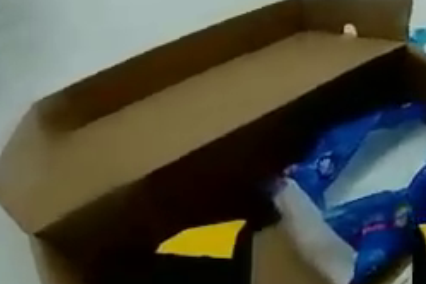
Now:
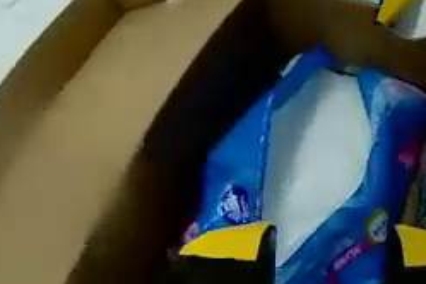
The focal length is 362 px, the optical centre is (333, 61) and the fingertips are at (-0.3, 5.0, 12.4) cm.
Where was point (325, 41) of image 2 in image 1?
out of view
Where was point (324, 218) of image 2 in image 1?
[374, 192]
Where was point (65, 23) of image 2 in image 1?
[262, 17]
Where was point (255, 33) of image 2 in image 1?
[388, 77]
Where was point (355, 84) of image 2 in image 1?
out of view
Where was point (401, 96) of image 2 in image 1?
out of view
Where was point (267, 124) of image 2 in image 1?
[368, 131]
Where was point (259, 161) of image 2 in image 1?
[354, 147]
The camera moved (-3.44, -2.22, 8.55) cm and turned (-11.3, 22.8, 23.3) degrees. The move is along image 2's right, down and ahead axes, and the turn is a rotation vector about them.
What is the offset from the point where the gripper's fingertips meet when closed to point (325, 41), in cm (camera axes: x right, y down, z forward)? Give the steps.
In image 1: out of view, so can't triangulate
Depth ≈ 18.9 cm
Right of the camera = (x - centre x) × depth / focal length = (325 - 333) × 18.9 / 362 = -0.4 cm
Down from the camera = (y - centre y) × depth / focal length = (41 - 61) × 18.9 / 362 = -1.0 cm
Offset = (right, down, depth) - fingertips = (-0.4, -1.0, 18.9) - (-0.3, 5.0, 12.4) = (-0.1, -6.0, 6.5) cm
Would the fingertips close on that exact spot? no
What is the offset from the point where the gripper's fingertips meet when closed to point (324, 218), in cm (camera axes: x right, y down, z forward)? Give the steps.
In image 1: (374, 192)
Lens distortion: significant, but it mostly cancels in the depth
Without the rotation = (374, 192) rotated by (11.3, -22.8, -23.3) degrees = (266, 121)
Shift in y = 121 - 218 = -97 px
Pixels from centre = 121 - 61 = 60 px
Depth = (focal length × move down - pixels from centre × move ahead) / shift = (362 × (-2.22) - 60 × 8.55) / (-97) = (-803.64 - 513) / (-97) = -1316.64 / (-97) = 13.6 cm
Right of the camera ≈ -0.4 cm
Down from the camera ≈ 6.3 cm
Offset = (right, down, depth) - fingertips = (-0.4, 6.3, 13.6) - (-0.3, 5.0, 12.4) = (-0.1, 1.3, 1.2) cm
Would the fingertips close on that exact spot? maybe
